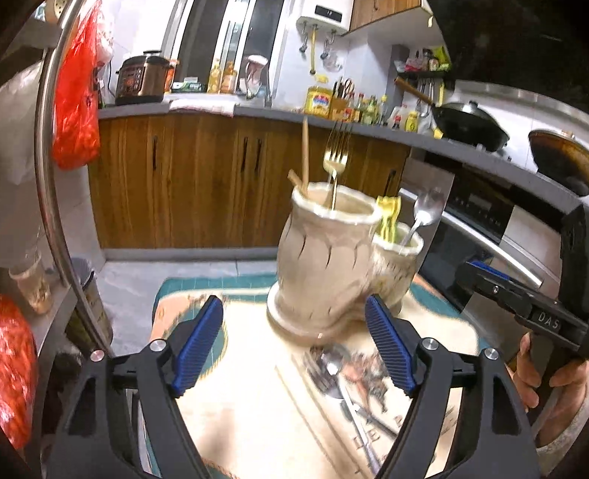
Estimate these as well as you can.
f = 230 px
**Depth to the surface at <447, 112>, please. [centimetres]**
59.6 cm

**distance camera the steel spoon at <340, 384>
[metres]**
0.192 m

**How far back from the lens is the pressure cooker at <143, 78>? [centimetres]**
66.9 cm

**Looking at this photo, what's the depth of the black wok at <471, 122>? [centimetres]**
54.6 cm

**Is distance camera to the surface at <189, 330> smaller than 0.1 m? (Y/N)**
Y

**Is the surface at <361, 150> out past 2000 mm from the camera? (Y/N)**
N

